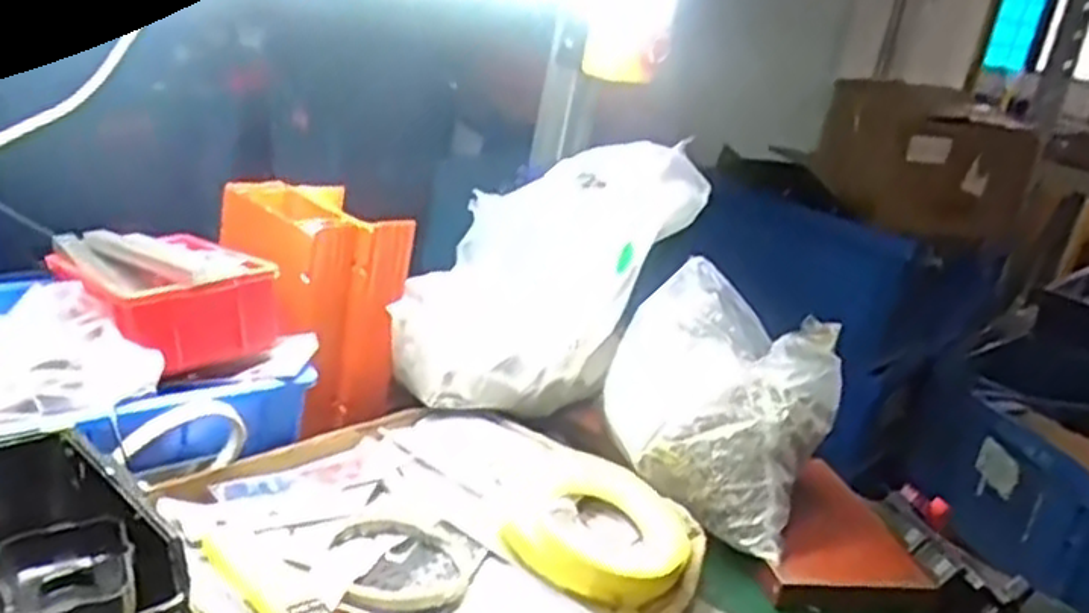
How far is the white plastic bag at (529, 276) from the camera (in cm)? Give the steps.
Edges: (647, 140), (448, 408)
True span ≈ 25.6 cm
Span in the image = √((647 - 448)² + (408 - 140)²) = 334 px
Focal length ≈ 960 px
Distance = focal length · true span / span in the image = 960 · 25.6 / 334 = 73.6 cm
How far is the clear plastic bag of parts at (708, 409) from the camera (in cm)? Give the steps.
Edges: (834, 322), (724, 543)
True span ≈ 17.9 cm
Span in the image = √((834 - 724)² + (543 - 322)²) = 247 px
Distance = focal length · true span / span in the image = 960 · 17.9 / 247 = 69.6 cm
